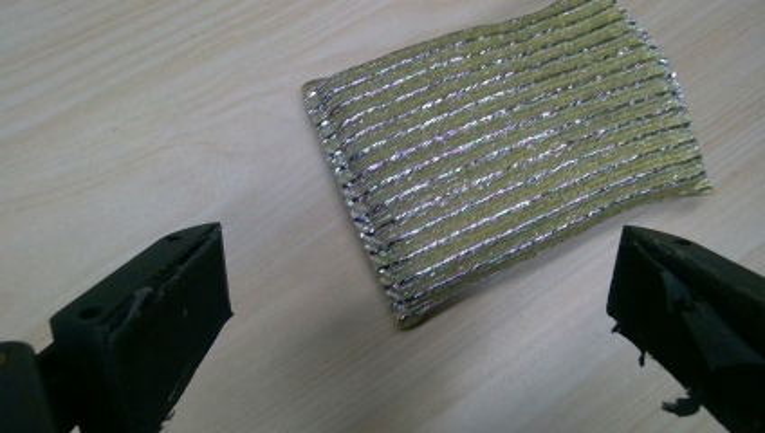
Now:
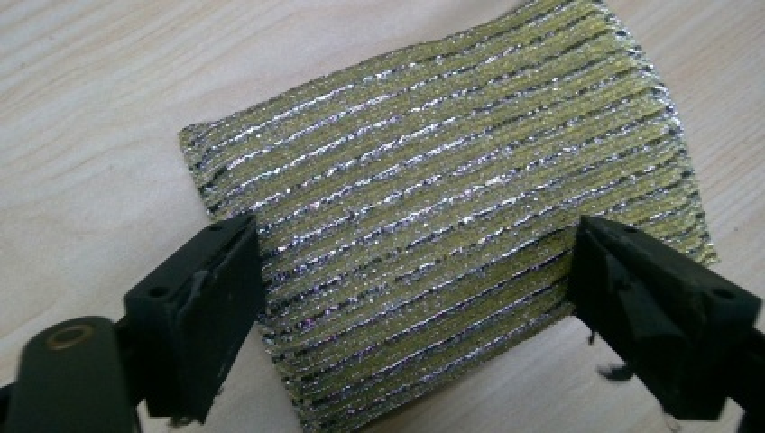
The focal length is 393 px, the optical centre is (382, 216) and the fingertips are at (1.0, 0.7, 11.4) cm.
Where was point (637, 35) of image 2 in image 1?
[647, 27]
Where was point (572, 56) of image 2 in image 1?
[597, 34]
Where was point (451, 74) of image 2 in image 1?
[509, 44]
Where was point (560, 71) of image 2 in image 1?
[588, 44]
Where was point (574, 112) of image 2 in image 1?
[600, 71]
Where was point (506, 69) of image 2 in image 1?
[549, 41]
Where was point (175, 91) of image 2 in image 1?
[303, 56]
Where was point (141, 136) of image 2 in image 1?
[277, 86]
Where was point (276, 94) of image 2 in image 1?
[381, 56]
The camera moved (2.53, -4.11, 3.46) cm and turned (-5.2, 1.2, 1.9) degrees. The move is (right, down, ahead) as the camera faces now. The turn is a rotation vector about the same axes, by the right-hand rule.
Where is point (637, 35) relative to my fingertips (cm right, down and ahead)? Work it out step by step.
Match in image 1: (647, 27)
Lens distortion: small
Corrected for the turn = (647, 27) rotated by (5.2, -1.2, -1.9) degrees = (641, -25)
Shift in y = -25 − 35 = -60 px
Pixels from centre = -25 − 216 = -241 px
Depth = (focal length × move down − pixels from centre × move ahead) ÷ shift = (393 × (-4.11) − (-241) × 3.46) ÷ (-60) = (-1615.23 − (-833.86)) ÷ (-60) = -781.37 ÷ (-60) = 13.0 cm
Right of the camera = (x − centre x) × depth ÷ focal length = (637 − 382) × 13.0 ÷ 393 = 8.4 cm
Down from the camera = (y − centre y) × depth ÷ focal length = (35 − 216) × 13.0 ÷ 393 = -6.0 cm
From the fingertips = (right, down, depth) − fingertips = (8.4, -6.0, 13.0) − (1.0, 0.7, 11.4) = (7.4, -6.7, 1.6) cm
If I closed now, would that point be between the fingertips? no
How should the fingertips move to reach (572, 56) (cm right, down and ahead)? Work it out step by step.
Match in image 1: (597, 34)
Lens distortion: small
Corrected for the turn = (597, 34) rotated by (5.2, -1.2, -1.9) degrees = (590, -16)
Shift in y = -16 − 56 = -72 px
Pixels from centre = -16 − 216 = -232 px
Depth = (focal length × move down − pixels from centre × move ahead) ÷ shift = (393 × (-4.11) − (-232) × 3.46) ÷ (-72) = (-1615.23 − (-802.72)) ÷ (-72) = -812.51 ÷ (-72) = 11.3 cm
Right of the camera = (x − centre x) × depth ÷ focal length = (572 − 382) × 11.3 ÷ 393 = 5.5 cm
Down from the camera = (y − centre y) × depth ÷ focal length = (56 − 216) × 11.3 ÷ 393 = -4.6 cm
From the fingertips = (right, down, depth) − fingertips = (5.5, -4.6, 11.3) − (1.0, 0.7, 11.4) = (4.5, -5.3, -0.1) cm
If I closed now, would that point be between the fingertips? no
